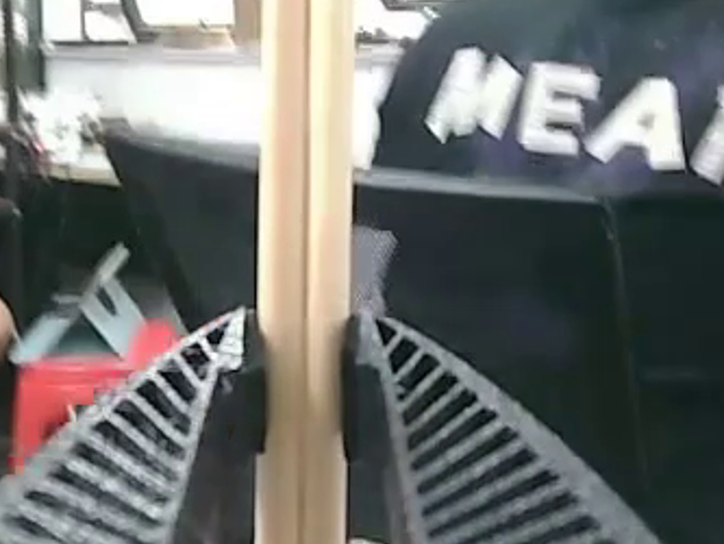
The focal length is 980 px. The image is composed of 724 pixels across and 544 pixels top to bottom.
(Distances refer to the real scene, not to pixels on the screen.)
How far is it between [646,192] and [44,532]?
582 mm

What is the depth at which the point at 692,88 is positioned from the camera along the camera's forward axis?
629mm

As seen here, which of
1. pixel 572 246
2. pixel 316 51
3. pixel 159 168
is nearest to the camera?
pixel 316 51

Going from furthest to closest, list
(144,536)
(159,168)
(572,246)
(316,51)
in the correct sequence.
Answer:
(159,168) → (572,246) → (316,51) → (144,536)

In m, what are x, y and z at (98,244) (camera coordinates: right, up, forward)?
(-0.444, 0.046, 1.668)

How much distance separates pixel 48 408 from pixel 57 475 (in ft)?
4.29

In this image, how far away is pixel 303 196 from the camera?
0.423 feet

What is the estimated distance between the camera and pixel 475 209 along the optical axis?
0.53 metres

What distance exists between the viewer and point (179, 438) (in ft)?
0.34

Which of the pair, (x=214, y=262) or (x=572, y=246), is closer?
(x=572, y=246)

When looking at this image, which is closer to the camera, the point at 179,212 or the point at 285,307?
the point at 285,307

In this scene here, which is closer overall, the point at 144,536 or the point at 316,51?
the point at 144,536

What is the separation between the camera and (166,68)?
7.204ft

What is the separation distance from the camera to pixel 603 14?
0.69m

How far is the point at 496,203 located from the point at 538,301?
7.2 cm

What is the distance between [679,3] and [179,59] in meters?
1.66

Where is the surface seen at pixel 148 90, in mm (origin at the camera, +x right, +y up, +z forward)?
(-490, 416, 2234)

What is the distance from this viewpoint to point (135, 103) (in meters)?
2.26

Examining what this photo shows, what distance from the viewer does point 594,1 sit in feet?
2.28

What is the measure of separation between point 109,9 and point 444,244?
6.398 ft

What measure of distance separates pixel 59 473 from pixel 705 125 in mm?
591

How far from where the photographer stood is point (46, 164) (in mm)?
1563

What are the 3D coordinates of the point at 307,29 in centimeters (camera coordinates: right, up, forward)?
(-0.7, 3.1, 12.6)
